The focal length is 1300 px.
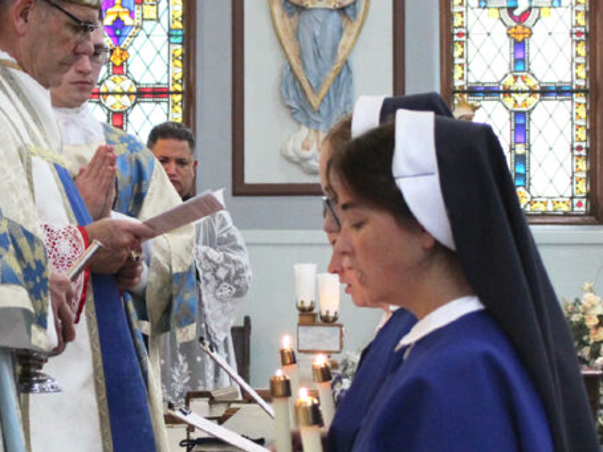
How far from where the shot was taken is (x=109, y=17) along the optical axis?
1030 cm

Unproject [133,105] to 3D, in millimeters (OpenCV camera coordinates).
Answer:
(-1323, -948, 10216)

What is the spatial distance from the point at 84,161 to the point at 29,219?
6.71 feet

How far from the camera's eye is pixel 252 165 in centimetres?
998

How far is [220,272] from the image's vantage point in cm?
640

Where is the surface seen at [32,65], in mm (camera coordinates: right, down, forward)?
(-719, -429, 3466)

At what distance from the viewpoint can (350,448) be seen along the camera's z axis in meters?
2.19

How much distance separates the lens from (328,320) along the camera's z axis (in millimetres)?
4997

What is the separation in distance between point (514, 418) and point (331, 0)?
27.7ft

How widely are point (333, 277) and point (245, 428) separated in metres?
1.10

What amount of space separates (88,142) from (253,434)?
4.73 ft

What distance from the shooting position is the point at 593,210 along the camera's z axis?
33.6 feet

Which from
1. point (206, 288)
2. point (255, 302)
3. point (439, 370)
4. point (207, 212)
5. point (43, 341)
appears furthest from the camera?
point (255, 302)

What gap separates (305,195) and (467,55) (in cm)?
176

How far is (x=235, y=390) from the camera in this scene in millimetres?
4972

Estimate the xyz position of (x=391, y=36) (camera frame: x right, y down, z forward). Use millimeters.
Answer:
(686, -1446, 10020)

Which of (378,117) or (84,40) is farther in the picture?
(84,40)

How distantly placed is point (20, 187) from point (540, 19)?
8437 millimetres

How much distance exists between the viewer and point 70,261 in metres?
3.15

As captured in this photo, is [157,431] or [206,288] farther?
[206,288]

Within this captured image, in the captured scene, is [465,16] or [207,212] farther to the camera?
[465,16]

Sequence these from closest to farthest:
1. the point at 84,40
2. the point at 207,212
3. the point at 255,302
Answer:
the point at 207,212 → the point at 84,40 → the point at 255,302

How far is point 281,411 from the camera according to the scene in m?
2.21
